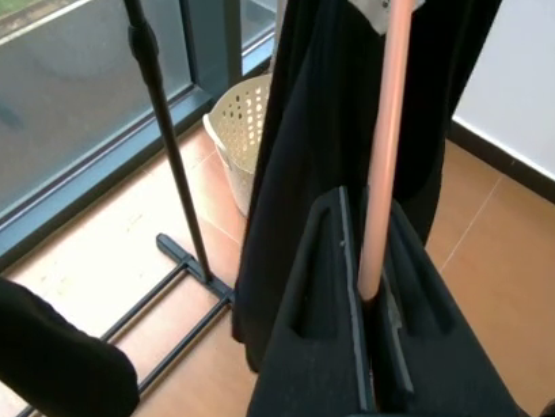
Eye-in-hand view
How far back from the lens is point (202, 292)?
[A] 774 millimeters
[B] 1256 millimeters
[B]
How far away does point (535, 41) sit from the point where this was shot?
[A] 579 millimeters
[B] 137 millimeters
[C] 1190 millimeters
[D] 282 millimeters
[C]
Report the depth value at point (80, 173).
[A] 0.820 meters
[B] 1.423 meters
[B]
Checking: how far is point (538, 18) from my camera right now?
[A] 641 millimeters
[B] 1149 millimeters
[B]
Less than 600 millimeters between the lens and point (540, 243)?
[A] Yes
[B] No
[B]
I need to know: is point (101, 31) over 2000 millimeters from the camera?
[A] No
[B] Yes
[A]
